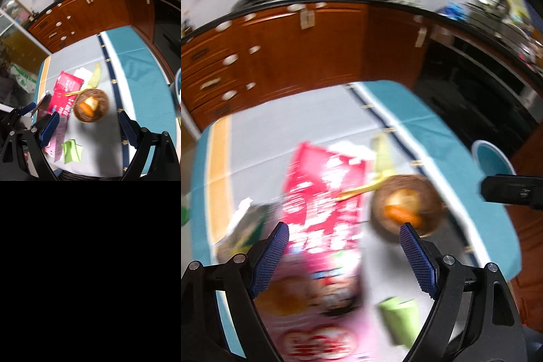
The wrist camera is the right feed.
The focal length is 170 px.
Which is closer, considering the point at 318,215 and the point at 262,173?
the point at 318,215

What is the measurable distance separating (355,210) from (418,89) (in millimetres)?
833

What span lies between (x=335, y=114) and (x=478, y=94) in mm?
609

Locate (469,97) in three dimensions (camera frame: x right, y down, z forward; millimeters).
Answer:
(472, -351, 565)

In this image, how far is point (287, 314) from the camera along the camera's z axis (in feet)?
0.38

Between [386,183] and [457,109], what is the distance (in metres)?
0.67

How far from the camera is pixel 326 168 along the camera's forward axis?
0.796 ft

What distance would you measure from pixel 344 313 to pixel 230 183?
0.26 m

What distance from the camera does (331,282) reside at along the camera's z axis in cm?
14.4

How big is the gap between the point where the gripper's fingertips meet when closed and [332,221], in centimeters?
9.6

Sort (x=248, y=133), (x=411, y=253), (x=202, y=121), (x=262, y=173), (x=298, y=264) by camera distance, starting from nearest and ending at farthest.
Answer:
1. (x=411, y=253)
2. (x=298, y=264)
3. (x=262, y=173)
4. (x=248, y=133)
5. (x=202, y=121)

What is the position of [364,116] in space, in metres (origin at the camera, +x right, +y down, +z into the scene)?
(0.008, -0.138, 0.350)

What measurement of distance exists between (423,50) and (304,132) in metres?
0.76

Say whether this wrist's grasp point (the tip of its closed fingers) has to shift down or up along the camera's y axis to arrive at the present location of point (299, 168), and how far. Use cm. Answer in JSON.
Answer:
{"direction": "up", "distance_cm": 5.2}

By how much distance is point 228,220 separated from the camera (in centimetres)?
19.7

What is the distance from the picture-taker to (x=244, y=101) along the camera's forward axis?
804 millimetres

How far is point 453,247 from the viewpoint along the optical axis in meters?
0.23

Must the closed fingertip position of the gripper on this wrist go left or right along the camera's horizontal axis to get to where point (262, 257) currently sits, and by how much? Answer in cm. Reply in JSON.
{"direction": "left", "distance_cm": 3.3}

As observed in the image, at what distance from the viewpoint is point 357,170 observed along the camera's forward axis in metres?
0.25

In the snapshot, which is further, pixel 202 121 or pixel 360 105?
pixel 202 121

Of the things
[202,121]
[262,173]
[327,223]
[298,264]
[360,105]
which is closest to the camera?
[298,264]

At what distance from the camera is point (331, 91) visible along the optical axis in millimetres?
387

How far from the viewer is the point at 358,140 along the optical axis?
31.0 centimetres

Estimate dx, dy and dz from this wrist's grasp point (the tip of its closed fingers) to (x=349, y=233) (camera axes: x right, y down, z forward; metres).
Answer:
(0.000, 0.035, 0.090)

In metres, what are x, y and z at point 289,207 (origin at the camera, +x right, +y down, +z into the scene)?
(-0.093, 0.034, 0.205)

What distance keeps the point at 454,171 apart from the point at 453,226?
0.12m

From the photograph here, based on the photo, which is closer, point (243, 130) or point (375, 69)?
point (243, 130)
